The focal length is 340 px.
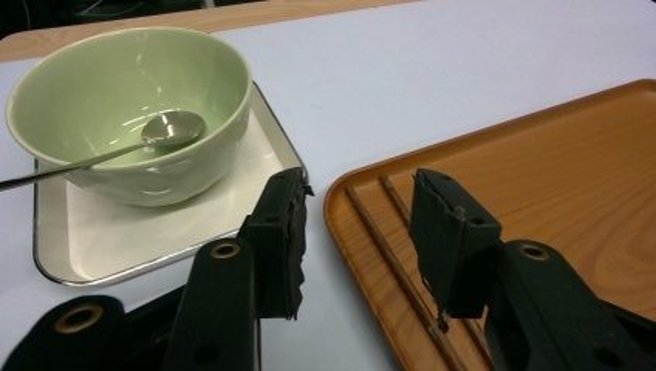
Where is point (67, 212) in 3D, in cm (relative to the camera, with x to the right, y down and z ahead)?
(-15.6, 1.7, 20.0)

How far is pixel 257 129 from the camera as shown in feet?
0.843

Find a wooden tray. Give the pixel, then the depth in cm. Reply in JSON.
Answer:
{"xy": [540, 178], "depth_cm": 24.2}

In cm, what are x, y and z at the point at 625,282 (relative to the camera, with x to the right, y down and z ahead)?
(17.6, 5.7, 19.5)

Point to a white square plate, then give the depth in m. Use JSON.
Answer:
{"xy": [153, 224], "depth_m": 0.201}

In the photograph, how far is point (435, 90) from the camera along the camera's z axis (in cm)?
30.4

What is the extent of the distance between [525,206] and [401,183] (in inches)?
3.32

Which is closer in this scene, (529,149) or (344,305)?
(344,305)

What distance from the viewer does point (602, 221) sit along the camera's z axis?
0.222 m

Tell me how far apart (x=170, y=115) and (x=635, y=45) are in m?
0.506

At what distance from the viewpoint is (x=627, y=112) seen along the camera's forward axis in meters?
0.302

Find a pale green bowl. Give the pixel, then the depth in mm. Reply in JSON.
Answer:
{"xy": [130, 99], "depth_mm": 226}

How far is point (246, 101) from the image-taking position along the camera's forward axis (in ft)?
0.582

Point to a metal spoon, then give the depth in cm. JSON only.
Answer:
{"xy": [174, 129], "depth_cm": 23.1}

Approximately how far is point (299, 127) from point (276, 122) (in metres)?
0.027

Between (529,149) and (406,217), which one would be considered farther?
(529,149)

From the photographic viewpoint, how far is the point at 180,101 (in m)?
0.240

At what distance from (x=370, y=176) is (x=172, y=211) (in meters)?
0.129

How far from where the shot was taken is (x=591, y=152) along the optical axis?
0.868 feet

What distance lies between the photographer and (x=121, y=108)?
223mm
